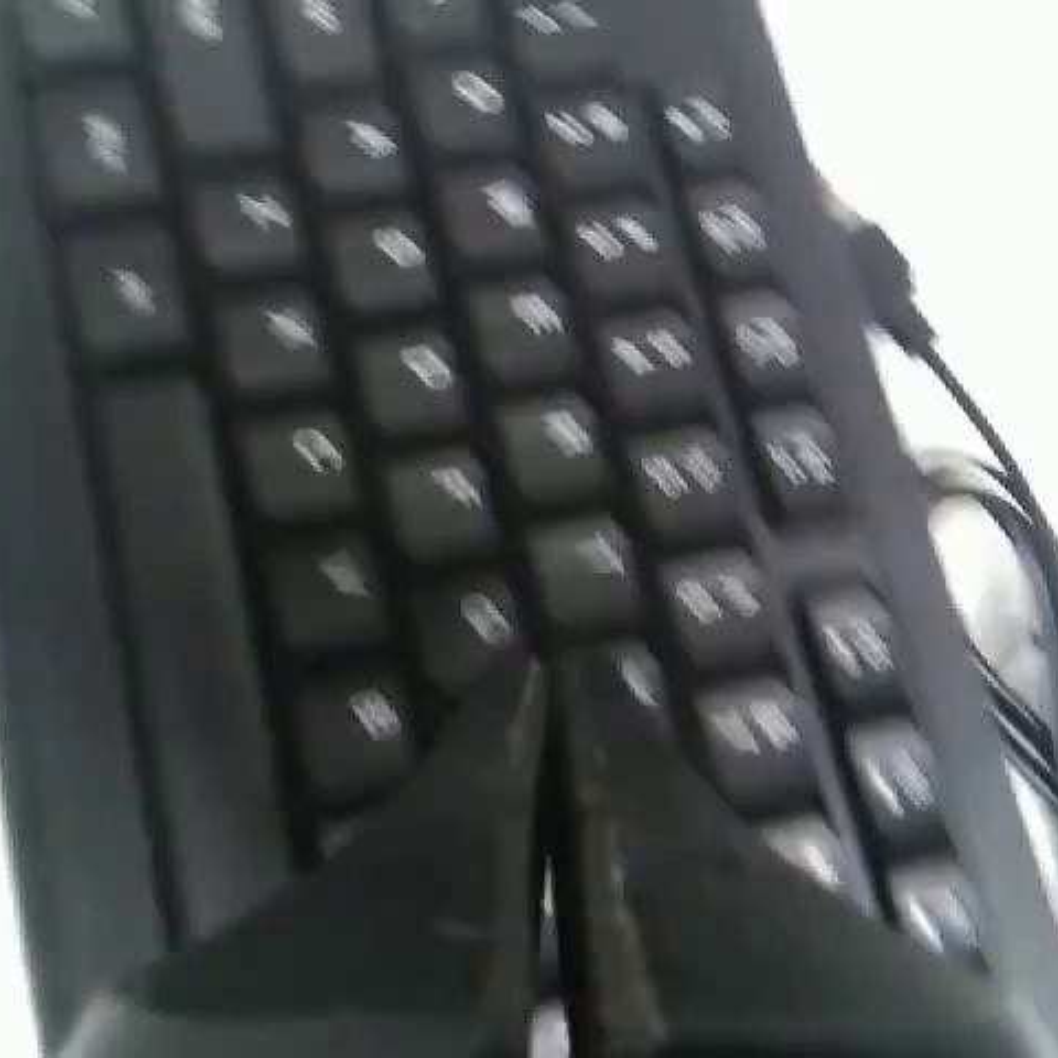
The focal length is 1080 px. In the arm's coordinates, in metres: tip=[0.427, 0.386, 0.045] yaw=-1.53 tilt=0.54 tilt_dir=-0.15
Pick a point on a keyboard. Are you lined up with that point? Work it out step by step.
Keyboard: pixel (411, 340)
Going straight down, the gripper lands at: (515, 765)
Error right in the image ≈ -0.017 m
Error up in the image ≈ 0.063 m
Image right, in the arm's axes = (cos(yaw), sin(yaw)) = (cos(-1.53), sin(-1.53)) = (0.041, -0.999)
Image up, in the arm's axes = (-sin(yaw), cos(yaw)) = (0.999, 0.041)
Move = error right * image right + error up * image up = -0.017 * (0.041, -0.999) + 0.063 * (0.999, 0.041) = (0.062, 0.020) m
New position = tip + move = (0.427, 0.386) + (0.062, 0.020) = (0.489, 0.406) m
Distance to move = sqrt(0.062^2 + 0.020^2) = 0.065 m
Lined up (within 0.02 m)? 0.065 >= 0.02, so no
